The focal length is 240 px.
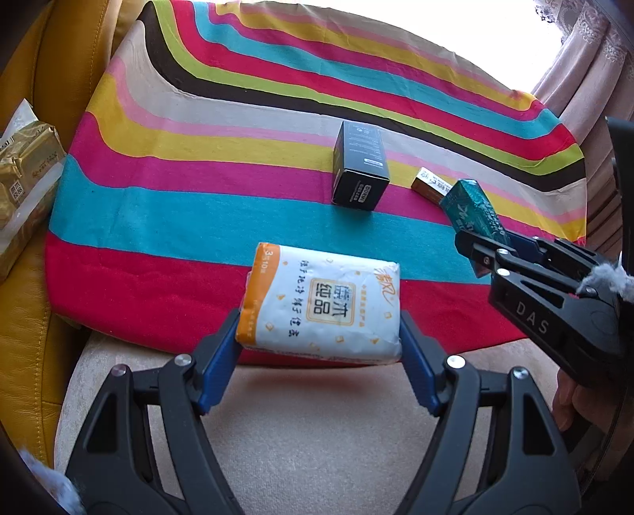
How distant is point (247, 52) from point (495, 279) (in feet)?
1.552

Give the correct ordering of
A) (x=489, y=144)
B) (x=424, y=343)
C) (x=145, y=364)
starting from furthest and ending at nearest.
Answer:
1. (x=489, y=144)
2. (x=145, y=364)
3. (x=424, y=343)

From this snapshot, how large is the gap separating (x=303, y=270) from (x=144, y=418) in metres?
0.092

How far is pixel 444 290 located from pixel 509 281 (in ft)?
0.328

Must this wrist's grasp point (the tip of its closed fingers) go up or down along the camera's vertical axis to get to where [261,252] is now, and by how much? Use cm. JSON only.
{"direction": "up", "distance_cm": 3.3}

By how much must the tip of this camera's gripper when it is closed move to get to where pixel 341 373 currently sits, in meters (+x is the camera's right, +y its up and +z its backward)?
(0.013, -0.040, -0.001)

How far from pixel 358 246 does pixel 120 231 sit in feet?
0.627

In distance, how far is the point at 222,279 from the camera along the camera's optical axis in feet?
0.485

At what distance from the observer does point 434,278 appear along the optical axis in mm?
183

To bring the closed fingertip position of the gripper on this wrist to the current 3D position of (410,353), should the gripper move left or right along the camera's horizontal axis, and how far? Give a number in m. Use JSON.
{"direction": "right", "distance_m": 0.036}

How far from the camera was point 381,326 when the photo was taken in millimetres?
99

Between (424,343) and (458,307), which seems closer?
(424,343)

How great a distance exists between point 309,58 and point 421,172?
0.332 meters

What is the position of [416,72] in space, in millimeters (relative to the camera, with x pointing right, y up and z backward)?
(209, 384, -401)

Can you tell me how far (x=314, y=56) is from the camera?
36.5 cm

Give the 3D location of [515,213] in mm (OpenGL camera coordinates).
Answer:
(300, 54, -285)

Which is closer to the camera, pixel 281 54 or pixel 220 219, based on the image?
pixel 220 219

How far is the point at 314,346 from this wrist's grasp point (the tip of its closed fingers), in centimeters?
3.9

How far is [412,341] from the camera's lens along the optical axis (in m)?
0.088

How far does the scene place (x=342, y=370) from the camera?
0.435 feet

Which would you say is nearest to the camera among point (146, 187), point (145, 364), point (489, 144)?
point (145, 364)

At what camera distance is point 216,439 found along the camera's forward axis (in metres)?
0.094

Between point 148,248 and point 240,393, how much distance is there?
0.118 metres

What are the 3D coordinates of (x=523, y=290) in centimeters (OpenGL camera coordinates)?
(8.4, -1.8, -7.4)

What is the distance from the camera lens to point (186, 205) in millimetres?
173

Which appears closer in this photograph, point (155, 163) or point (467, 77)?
point (155, 163)

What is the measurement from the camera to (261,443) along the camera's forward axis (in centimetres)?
9.9
